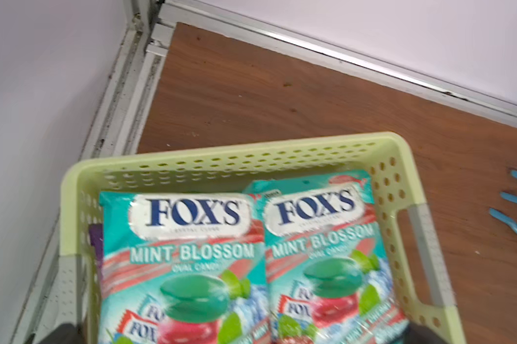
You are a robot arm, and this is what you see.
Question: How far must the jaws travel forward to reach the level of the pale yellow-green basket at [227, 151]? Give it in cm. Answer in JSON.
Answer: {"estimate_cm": 18.0}

